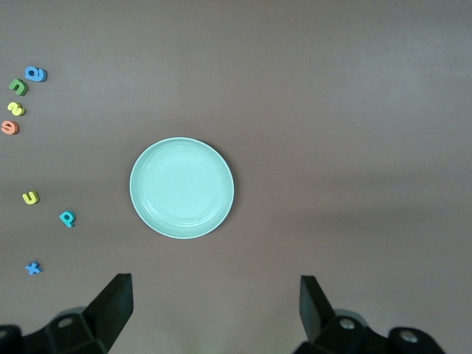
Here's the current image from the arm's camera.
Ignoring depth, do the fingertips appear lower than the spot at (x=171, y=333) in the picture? No.
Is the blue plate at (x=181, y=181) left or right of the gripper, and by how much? Left by 9.6 cm.
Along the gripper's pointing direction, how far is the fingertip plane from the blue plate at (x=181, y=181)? 39.7 cm.
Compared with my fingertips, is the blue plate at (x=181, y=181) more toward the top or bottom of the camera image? Top.
